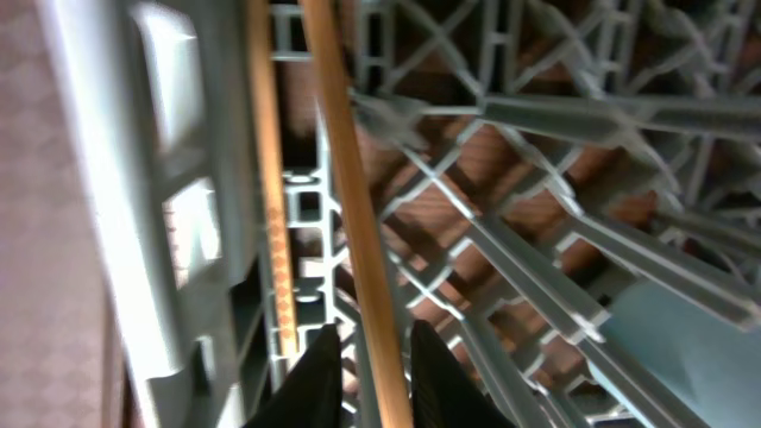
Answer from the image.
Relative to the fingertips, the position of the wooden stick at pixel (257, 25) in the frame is higher.
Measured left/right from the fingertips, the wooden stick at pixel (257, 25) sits 41 mm left.
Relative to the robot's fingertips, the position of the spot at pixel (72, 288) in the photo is higher.
